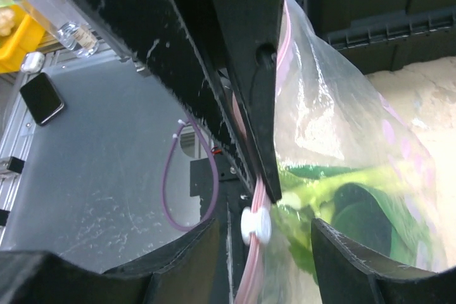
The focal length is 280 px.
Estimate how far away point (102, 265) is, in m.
0.446
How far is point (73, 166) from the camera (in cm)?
54.6
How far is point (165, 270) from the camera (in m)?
0.071
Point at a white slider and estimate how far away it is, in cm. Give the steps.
Pixel: (256, 224)
Edges: (240, 226), (271, 226)
Apparent span = 271 - 240 = 31 px
Real span ~ 1.4 cm
Depth = focal length * real span / apparent span = 280 * 1.4 / 31 = 12.6 cm
